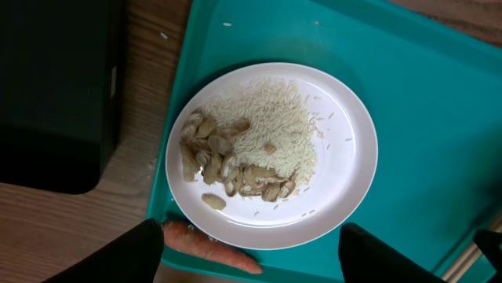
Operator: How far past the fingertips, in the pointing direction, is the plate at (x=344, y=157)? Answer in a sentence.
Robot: The remaining forward travel before the fingers are even with the plate at (x=344, y=157) is 14.0 cm.
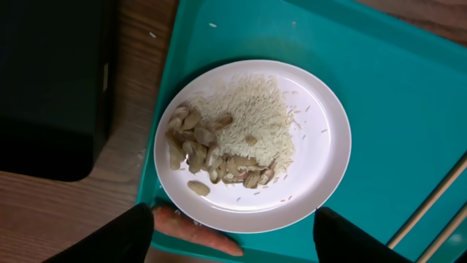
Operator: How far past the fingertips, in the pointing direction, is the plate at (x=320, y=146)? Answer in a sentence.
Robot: The remaining forward travel before the fingers are even with the plate at (x=320, y=146) is 14.1 cm.
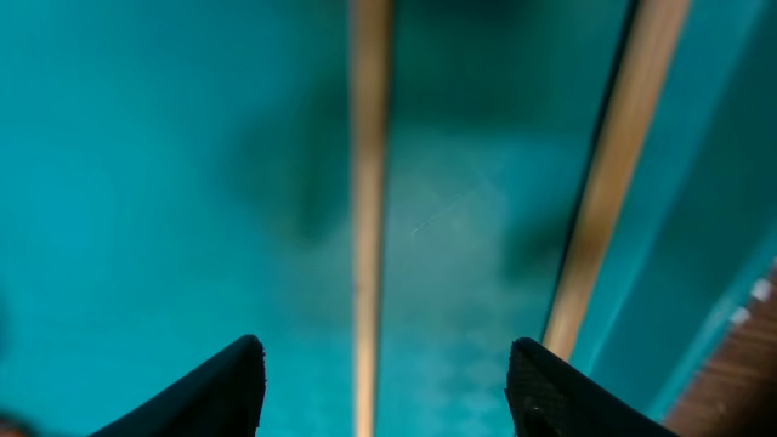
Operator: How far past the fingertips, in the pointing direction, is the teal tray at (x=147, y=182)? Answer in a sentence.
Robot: The remaining forward travel before the fingers are even with the teal tray at (x=147, y=182) is 2.9 cm.
